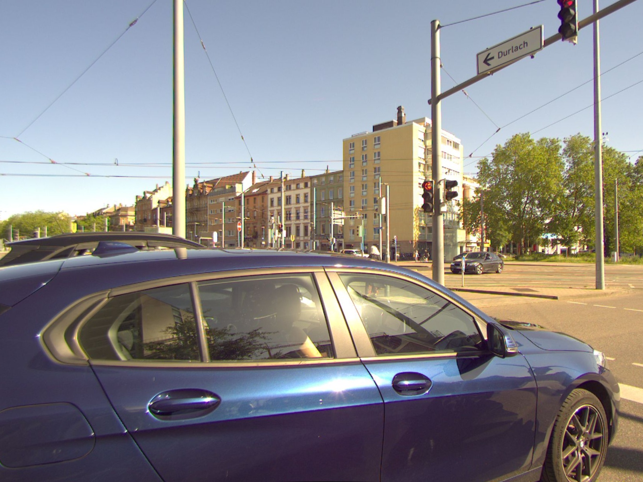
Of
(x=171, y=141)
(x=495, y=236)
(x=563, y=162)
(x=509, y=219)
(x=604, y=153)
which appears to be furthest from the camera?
(x=509, y=219)

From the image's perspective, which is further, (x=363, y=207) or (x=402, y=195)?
(x=363, y=207)

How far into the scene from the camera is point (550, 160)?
192 feet

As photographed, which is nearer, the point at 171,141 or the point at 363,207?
the point at 171,141

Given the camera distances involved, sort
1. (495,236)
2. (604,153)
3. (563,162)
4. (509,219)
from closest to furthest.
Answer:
(495,236) < (604,153) < (563,162) < (509,219)

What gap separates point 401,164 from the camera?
68886mm

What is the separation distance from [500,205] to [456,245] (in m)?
21.9

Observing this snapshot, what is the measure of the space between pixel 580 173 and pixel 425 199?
6352 cm

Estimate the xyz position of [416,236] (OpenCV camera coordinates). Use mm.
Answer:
(16738, -667, 68915)

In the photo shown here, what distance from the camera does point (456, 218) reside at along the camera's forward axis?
6755cm

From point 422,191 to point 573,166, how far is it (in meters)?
65.6

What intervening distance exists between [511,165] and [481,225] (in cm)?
1130

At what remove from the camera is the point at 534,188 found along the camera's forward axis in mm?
60586

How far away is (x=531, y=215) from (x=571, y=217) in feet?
23.0

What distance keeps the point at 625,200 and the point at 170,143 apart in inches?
2926

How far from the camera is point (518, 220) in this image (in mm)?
61944

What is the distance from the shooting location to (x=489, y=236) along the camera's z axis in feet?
197

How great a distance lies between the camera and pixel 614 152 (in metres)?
71.1

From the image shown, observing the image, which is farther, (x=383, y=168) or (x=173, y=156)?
(x=383, y=168)

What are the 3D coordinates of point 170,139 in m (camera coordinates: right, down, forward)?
(-3.18, -2.05, 8.46)

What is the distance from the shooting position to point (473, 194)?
69.6 metres

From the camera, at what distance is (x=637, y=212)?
2483 inches

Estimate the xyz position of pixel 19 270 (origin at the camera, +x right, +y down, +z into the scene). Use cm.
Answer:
(-108, 10, 144)
